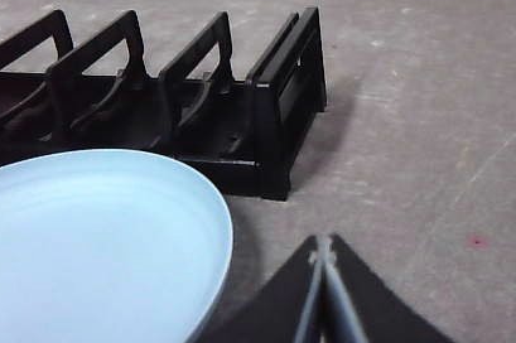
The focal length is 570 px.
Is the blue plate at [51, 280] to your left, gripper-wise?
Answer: yep
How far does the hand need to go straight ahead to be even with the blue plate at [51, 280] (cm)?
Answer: 15.1 cm
